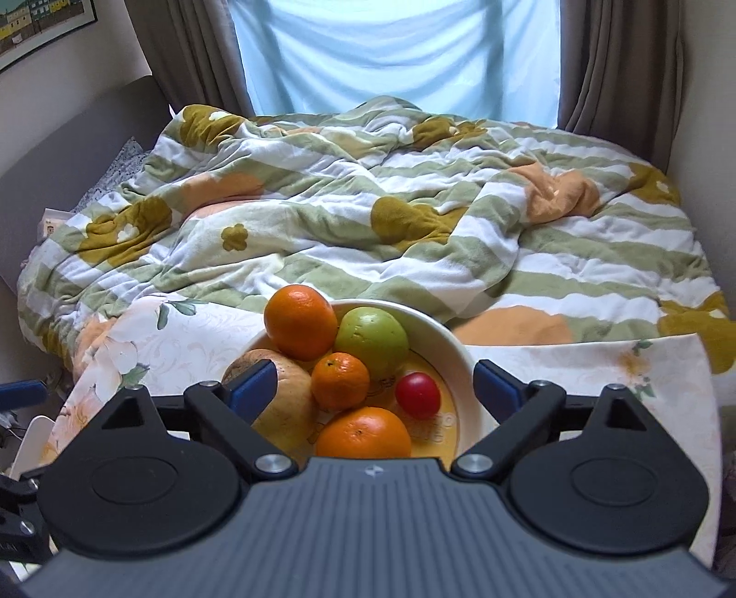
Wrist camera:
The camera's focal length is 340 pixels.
The depth of the red cherry tomato at <417, 394> is 21.8 centimetres.
The depth of the small mandarin at <341, 381> is 19.8 centimetres.
The depth of the green apple at <373, 340> is 23.1 centimetres.
The depth of the wrinkled brown apple at <295, 395> is 19.5 centimetres.
The depth of the cream bowl at <453, 340> is 23.5 centimetres.
To fit around the small mandarin at <341, 381>, the fingers should spread 3.7 centimetres.
